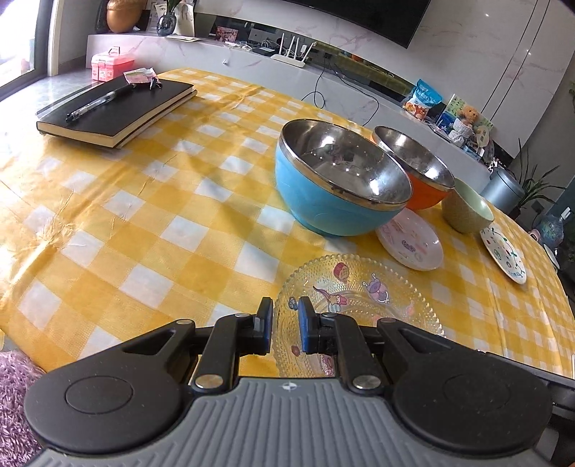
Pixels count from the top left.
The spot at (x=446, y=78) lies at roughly 1202 mm from the camera.
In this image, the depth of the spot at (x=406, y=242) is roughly 264 mm.
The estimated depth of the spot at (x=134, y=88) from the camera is 280 mm.
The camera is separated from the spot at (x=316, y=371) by 138 mm.
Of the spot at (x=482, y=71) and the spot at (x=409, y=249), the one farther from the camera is the spot at (x=482, y=71).
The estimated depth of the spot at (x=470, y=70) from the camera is 1109 mm.
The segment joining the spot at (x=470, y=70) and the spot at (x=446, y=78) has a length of 189 mm.
